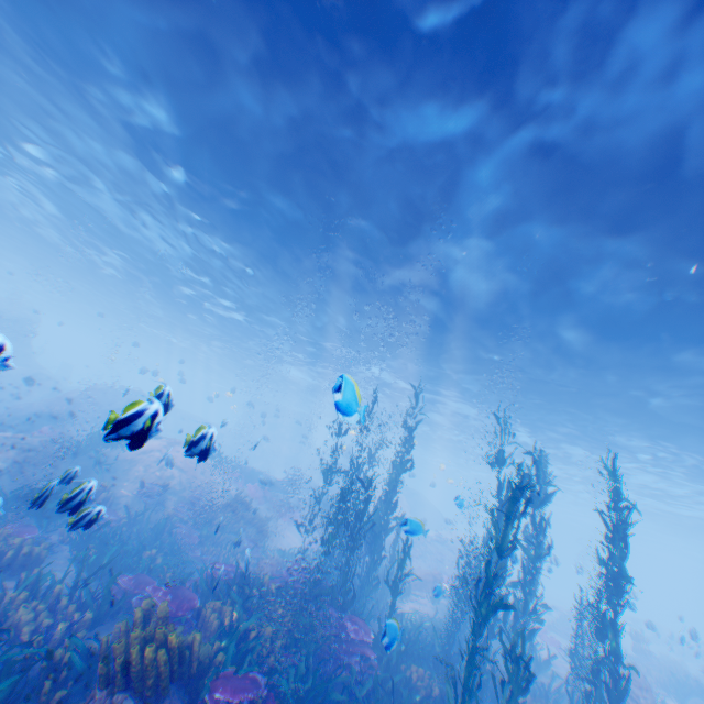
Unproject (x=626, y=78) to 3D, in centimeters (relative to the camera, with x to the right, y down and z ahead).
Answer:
(499, -497, 640)

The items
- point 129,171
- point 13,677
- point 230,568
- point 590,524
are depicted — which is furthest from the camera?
point 590,524

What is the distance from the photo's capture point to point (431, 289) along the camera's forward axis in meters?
14.5

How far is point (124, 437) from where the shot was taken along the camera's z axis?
2.86 meters

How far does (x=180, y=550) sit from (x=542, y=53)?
672 inches

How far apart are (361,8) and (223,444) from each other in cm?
4018

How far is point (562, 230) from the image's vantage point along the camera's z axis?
9.79 m

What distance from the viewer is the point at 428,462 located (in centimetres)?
6494

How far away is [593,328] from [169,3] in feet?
51.8

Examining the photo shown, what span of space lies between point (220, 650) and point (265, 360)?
2931 centimetres

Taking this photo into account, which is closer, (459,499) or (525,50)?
(525,50)

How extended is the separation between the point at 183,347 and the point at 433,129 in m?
41.3

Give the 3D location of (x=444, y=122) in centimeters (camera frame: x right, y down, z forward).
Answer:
(216, -533, 819)

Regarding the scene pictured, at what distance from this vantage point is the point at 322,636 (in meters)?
7.93

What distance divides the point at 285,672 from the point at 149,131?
50.7 feet

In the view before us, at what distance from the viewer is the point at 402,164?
958cm

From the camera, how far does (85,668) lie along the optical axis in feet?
18.6

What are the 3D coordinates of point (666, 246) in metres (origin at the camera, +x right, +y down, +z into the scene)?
(8.20, -2.74, 9.20)

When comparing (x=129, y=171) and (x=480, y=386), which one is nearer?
(x=129, y=171)

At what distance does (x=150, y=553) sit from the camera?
11141mm

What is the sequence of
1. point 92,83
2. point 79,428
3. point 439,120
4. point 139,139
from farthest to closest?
1. point 79,428
2. point 139,139
3. point 92,83
4. point 439,120

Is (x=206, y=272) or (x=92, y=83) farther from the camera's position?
(x=206, y=272)

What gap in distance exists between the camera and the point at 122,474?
15484 millimetres
